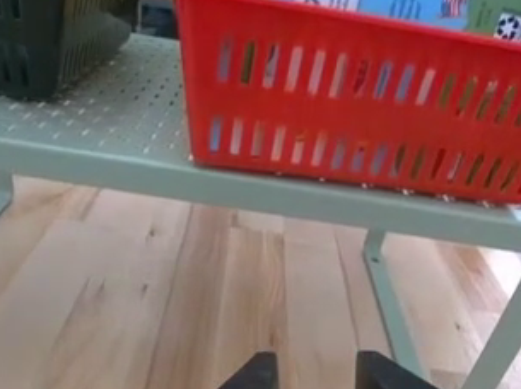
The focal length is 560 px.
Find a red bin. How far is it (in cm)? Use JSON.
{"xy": [388, 108], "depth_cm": 18.2}
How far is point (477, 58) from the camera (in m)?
0.171
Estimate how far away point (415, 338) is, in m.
0.365
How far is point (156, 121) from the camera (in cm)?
22.6
